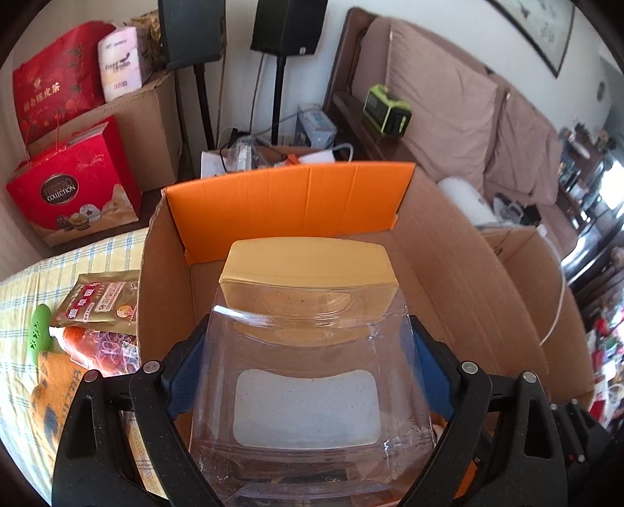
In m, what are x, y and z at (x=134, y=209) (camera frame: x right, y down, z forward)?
(-0.391, -0.095, 0.428)

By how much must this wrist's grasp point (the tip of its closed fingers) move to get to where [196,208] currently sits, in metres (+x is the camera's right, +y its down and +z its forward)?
(-0.089, -0.069, 0.043)

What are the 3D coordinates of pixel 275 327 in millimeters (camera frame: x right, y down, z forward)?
(-15, 32, 98)

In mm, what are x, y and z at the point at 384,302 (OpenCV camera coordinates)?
(34, 23, 105)

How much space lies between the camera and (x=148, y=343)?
98 mm

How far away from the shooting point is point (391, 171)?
21.6cm

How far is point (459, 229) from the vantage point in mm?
197

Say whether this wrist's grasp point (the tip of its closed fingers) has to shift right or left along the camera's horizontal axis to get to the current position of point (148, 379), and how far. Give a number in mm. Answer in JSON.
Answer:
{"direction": "left", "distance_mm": 54}

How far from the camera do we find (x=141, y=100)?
0.320 metres

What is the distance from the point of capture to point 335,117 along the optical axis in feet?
2.344

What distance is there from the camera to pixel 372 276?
0.110m

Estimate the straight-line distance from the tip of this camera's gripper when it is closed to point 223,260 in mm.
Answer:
132

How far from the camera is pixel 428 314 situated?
0.739 feet

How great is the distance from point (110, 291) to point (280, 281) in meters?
0.196

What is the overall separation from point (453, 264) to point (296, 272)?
17.8cm

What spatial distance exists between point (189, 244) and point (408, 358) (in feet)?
0.634

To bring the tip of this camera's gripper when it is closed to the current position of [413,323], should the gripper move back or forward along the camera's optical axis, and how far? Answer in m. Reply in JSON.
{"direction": "back", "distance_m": 0.032}

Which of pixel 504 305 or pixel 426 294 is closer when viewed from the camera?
pixel 504 305

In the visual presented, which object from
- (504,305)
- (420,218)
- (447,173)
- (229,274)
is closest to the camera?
(229,274)

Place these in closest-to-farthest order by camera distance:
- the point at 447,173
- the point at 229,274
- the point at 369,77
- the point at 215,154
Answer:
the point at 229,274 → the point at 215,154 → the point at 369,77 → the point at 447,173

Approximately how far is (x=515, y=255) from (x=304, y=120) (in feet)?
2.383

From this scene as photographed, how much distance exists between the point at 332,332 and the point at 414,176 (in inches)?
7.81

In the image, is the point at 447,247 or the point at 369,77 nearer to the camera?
the point at 447,247

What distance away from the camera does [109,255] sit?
0.207 meters

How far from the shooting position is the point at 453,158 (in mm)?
649

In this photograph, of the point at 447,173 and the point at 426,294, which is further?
the point at 447,173

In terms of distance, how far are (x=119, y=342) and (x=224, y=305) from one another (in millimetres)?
129
